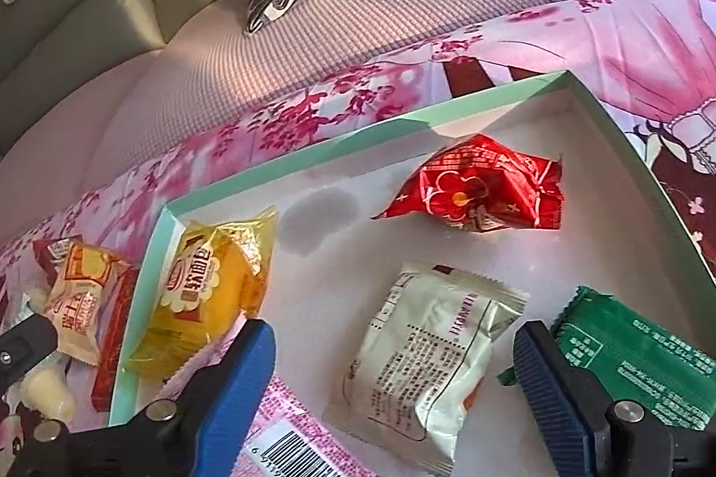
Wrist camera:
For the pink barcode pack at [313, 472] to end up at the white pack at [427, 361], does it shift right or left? right
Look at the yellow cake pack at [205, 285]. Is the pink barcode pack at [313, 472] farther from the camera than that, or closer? closer
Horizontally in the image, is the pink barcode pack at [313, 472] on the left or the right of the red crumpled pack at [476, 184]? left
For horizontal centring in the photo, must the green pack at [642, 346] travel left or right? left
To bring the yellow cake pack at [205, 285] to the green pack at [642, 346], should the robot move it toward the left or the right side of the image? right
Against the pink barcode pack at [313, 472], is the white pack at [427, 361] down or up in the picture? up
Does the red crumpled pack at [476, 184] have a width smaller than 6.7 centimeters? yes
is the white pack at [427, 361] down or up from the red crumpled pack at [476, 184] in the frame down
